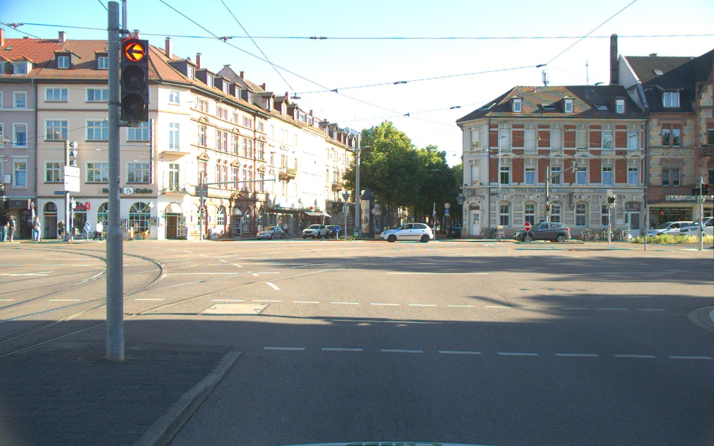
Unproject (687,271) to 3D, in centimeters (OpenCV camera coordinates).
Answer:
(969, 150, 1793)

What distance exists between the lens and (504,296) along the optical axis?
1214cm

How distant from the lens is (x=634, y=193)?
2285 inches

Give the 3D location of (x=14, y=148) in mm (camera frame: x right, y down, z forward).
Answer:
(-33037, -6400, 56890)

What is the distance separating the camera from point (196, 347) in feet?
22.5

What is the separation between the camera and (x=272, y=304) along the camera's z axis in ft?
33.7

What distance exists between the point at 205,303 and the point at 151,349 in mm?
3619

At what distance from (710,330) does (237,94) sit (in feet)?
224

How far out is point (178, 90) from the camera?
191 ft

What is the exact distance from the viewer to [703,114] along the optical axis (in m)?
57.7

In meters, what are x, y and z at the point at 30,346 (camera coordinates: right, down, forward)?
(-3.76, 1.37, 6.80)

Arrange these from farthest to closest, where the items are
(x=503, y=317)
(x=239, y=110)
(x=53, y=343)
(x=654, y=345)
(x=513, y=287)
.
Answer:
(x=239, y=110), (x=513, y=287), (x=503, y=317), (x=654, y=345), (x=53, y=343)

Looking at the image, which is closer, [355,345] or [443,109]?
[355,345]

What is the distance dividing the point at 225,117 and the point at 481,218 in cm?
3000

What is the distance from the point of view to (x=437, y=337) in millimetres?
7881

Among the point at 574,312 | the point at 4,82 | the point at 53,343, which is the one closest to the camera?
the point at 53,343

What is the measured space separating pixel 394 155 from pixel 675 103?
29.5 metres

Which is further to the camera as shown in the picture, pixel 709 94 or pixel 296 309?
pixel 709 94

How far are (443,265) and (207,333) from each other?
12.5 m

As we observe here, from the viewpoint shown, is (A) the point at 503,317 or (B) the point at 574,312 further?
(B) the point at 574,312

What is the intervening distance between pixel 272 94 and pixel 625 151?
4298 cm

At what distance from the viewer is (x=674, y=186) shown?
58171 mm

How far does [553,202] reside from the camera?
58.2 m
